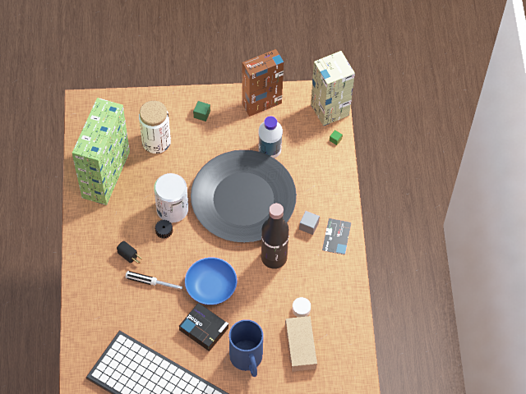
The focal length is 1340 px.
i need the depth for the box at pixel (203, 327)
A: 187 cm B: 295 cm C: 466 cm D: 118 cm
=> B
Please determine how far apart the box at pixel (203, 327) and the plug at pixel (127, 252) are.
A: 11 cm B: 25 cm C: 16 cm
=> B
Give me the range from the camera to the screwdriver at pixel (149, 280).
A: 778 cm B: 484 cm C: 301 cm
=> C
